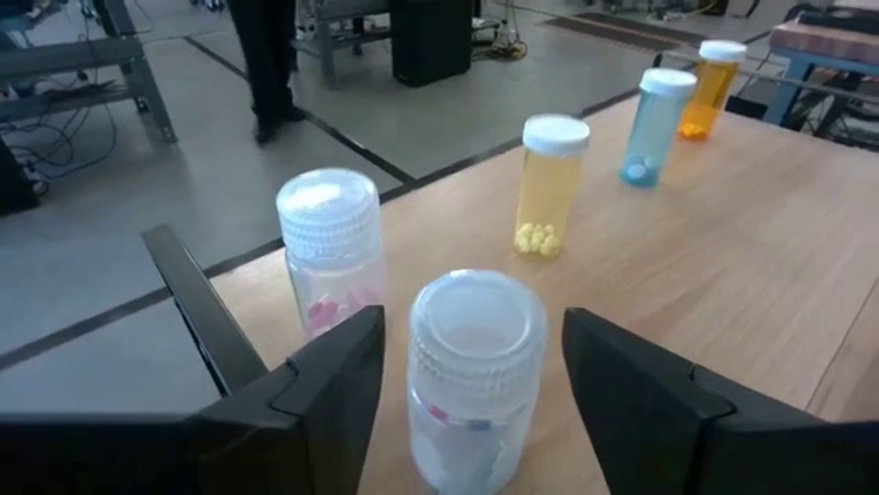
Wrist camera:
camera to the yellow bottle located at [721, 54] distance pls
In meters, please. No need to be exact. 0.28 meters
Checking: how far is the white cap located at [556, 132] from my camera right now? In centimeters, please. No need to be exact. 18 centimeters
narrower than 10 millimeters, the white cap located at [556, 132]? no
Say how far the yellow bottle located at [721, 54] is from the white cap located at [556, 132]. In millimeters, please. 186 millimeters
